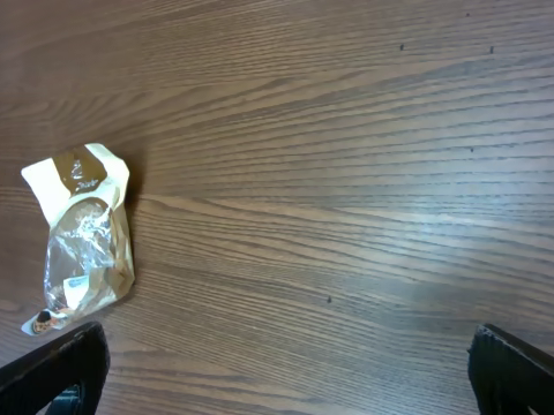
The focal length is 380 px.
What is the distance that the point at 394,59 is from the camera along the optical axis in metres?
0.308

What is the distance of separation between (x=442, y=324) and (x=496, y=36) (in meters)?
0.221

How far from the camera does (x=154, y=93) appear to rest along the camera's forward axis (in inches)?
17.00

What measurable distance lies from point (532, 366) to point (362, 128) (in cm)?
26.6

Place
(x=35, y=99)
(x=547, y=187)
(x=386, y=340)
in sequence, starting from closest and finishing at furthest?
(x=547, y=187) → (x=386, y=340) → (x=35, y=99)

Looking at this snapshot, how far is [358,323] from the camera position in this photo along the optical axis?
0.306 m

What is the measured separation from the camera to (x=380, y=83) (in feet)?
1.024

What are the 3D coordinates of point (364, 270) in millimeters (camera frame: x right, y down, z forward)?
(72, 52, 307)

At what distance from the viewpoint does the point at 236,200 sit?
370 millimetres

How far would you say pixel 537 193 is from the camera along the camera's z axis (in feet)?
0.836

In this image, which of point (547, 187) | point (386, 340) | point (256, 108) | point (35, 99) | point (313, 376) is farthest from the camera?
point (35, 99)

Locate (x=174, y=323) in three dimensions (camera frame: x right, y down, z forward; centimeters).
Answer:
(-10.6, 12.1, 39.4)

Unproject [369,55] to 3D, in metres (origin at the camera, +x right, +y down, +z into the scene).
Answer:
(0.080, -0.130, 0.318)

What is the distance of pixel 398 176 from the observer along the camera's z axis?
0.299 meters

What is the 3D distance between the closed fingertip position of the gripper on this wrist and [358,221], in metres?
0.228

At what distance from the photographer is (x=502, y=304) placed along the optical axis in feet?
0.853

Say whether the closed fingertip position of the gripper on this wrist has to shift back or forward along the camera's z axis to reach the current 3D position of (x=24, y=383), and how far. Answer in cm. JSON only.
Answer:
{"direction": "back", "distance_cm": 2.7}

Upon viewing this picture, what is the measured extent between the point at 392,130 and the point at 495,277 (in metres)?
0.135

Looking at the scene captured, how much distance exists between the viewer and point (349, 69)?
32.5cm

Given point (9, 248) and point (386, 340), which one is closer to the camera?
point (386, 340)

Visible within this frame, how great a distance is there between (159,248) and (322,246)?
0.617 feet

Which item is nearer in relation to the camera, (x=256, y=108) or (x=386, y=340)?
(x=386, y=340)

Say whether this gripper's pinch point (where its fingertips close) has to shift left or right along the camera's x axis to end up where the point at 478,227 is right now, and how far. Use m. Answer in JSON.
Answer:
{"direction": "right", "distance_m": 0.146}

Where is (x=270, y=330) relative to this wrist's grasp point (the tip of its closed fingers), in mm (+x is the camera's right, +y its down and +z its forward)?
(-8, 78, 247)

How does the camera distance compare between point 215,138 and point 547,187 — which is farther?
point 215,138

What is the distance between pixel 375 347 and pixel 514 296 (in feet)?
0.356

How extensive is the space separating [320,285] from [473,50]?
8.81 inches
